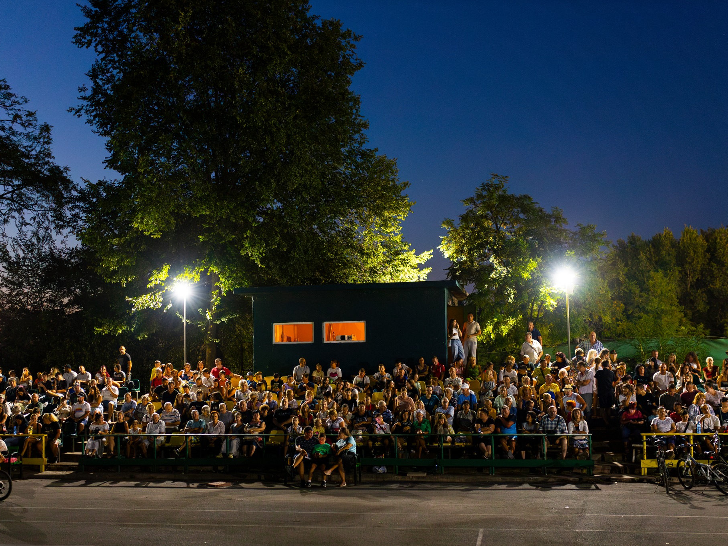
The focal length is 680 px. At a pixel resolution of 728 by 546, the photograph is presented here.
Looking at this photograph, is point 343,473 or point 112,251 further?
point 112,251

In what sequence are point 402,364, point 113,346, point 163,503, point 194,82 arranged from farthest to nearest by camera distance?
point 113,346, point 194,82, point 402,364, point 163,503

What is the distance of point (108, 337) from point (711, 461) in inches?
1174

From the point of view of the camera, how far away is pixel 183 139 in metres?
26.5

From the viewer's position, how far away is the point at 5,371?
36.2m

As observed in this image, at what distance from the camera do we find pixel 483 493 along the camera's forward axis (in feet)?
45.5

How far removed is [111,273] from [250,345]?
31.1ft

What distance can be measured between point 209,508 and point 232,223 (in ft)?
52.9

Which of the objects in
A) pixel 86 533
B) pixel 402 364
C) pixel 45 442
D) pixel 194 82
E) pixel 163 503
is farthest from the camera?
pixel 194 82

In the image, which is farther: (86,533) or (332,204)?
(332,204)

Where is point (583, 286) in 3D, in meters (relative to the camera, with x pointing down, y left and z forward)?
(0.84, -13.61, 42.37)

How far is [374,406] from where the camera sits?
1758 centimetres

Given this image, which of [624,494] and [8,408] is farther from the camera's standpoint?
[8,408]

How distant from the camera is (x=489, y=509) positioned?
12.4 m

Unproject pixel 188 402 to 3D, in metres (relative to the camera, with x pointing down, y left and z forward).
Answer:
(3.64, 4.94, 18.89)

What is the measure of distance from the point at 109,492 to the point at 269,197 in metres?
13.9

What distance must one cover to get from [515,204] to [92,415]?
28.7 meters

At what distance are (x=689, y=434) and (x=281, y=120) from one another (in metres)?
17.8

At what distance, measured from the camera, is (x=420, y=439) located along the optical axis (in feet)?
52.7

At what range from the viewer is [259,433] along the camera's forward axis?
54.3 feet

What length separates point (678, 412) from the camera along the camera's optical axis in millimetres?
15892

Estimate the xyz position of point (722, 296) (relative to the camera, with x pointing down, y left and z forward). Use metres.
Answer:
(1.98, -30.67, 58.61)

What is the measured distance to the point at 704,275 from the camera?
59.7 meters
